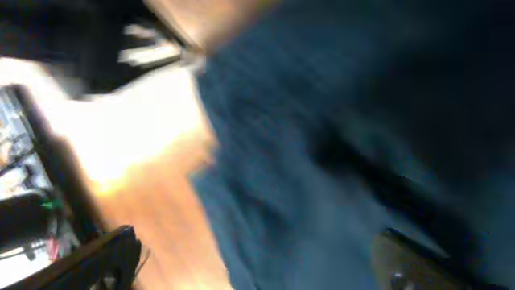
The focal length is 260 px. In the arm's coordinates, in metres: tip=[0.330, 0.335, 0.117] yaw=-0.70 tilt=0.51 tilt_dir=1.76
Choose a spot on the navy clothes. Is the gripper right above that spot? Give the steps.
Navy clothes: pixel (338, 145)
Going straight down, the gripper lands at: (317, 173)
Offset right in the picture ≈ 0.015 m
Offset up in the picture ≈ 0.023 m
Picture right, in the arm's axes = (cos(yaw), sin(yaw)) = (cos(-0.70), sin(-0.70)) = (0.765, -0.644)
Picture up, in the arm's axes = (-sin(yaw), cos(yaw)) = (0.644, 0.765)
Move = offset right × picture right + offset up × picture up = 0.015 × (0.765, -0.644) + 0.023 × (0.644, 0.765) = (0.026, 0.008) m
Target = tip + move = (0.330, 0.335) + (0.026, 0.008) = (0.356, 0.343) m
Distance to move = √(0.026² + 0.008²) = 0.027 m
Lined up (within 0.02 m)? 0.027 ≥ 0.02, so no
